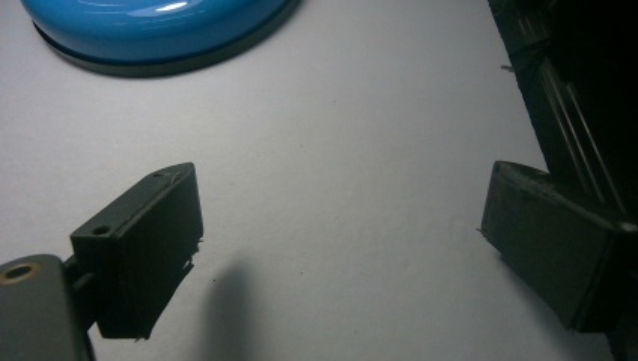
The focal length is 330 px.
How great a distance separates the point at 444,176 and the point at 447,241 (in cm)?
2.4

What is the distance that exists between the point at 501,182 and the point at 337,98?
75 mm

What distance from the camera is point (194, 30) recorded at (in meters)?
0.137

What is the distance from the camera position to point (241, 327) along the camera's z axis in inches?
3.74

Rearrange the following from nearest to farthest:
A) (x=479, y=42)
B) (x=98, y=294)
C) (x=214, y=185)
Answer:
(x=98, y=294), (x=214, y=185), (x=479, y=42)

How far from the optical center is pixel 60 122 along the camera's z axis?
135mm

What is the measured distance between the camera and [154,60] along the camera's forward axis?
0.141 meters

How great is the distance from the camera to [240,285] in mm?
101

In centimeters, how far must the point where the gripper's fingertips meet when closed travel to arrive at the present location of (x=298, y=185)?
1.7

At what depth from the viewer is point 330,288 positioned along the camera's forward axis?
99 millimetres

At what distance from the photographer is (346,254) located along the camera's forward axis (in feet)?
0.342

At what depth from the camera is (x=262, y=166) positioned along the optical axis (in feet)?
0.399

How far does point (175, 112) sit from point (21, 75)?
0.264ft

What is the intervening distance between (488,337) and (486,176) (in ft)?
0.175

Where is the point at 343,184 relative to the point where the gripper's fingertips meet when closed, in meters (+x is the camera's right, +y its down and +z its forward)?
(0.000, -0.005, 0.004)

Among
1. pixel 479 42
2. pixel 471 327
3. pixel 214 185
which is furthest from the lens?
pixel 479 42

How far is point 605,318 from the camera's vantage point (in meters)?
0.064

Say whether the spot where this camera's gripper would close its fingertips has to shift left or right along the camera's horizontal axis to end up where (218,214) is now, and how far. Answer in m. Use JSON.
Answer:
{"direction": "left", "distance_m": 0.043}

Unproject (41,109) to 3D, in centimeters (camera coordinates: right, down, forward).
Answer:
(-11.9, -3.1, 13.9)

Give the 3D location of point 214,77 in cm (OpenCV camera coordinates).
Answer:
(-4.6, -4.6, 14.5)

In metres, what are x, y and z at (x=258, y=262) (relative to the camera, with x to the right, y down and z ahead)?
(-0.019, 0.026, 0.104)

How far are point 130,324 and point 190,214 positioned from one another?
0.090 feet

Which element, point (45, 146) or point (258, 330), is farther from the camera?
point (45, 146)

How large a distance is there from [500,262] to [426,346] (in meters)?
0.035

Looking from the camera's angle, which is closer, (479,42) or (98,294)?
(98,294)

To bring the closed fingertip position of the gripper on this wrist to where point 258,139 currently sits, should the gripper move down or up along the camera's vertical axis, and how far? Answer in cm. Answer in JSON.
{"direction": "up", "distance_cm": 2.3}

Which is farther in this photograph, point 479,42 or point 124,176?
point 479,42
